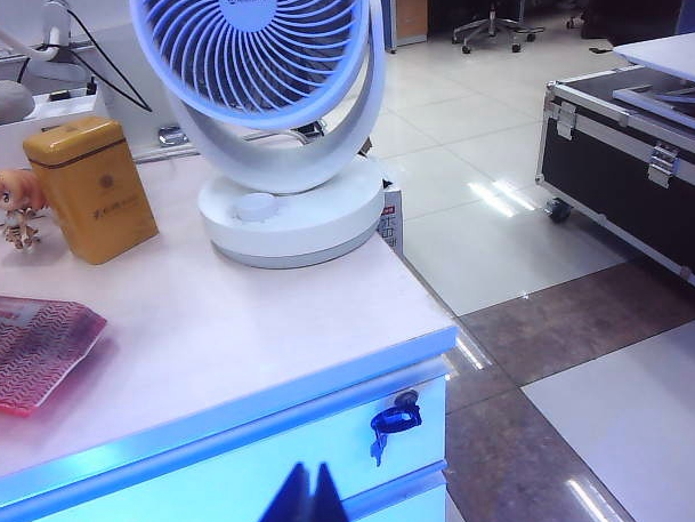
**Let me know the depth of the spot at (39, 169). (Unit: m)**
0.5 metres

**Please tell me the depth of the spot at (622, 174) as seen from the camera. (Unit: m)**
1.6 metres

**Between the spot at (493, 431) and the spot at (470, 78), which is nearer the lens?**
the spot at (493, 431)

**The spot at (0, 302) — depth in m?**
0.5 metres

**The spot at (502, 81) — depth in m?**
3.5 metres

